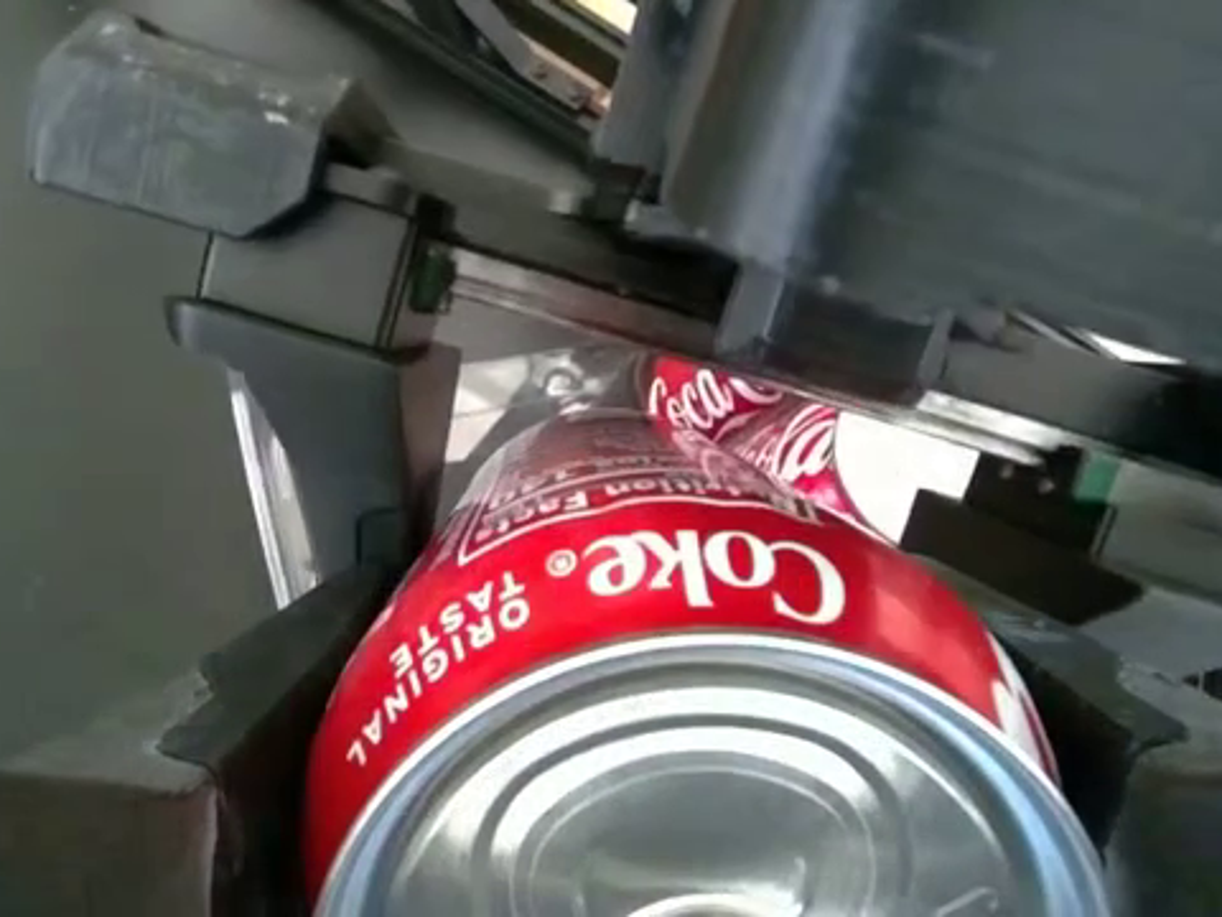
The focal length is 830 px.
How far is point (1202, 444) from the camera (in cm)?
11.8
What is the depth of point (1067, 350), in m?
0.120
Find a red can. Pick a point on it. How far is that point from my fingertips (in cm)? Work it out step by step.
Where the fingertips would meet: pixel (623, 599), depth ~ 10.9 cm
Red can: pixel (678, 711), depth ~ 6.4 cm
Forward = object depth - fingertip depth = 6.4 - 10.9 = -4.5 cm
Right of the fingertips ~ 0.0 cm
Down from the fingertips ~ 0.1 cm
Straight-line distance = sqrt(forward**2 + right**2 + down**2) = sqrt((-4.5)**2 + 0.0**2 + 0.1**2) = 4.5 cm
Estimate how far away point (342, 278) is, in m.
0.092
